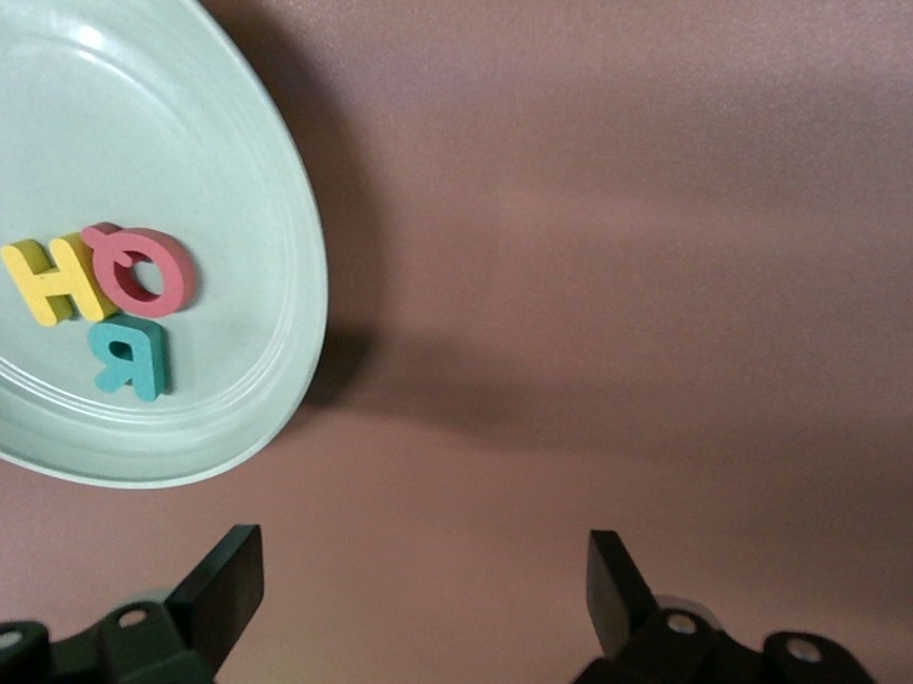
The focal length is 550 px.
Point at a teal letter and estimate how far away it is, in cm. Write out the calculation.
Pixel: (129, 342)
Edge pixels: (99, 358), (167, 358)
Size in pixels = 167 - 99 = 68 px
Physical size ≈ 2.5 cm
Distance from the camera = focal length × physical size / size in pixels = 550 × 2.5 / 68 = 20.2 cm
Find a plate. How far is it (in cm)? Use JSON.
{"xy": [140, 121], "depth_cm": 17.7}
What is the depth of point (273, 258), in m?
0.19
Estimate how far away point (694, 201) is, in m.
0.18
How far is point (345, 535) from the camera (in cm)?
26.3
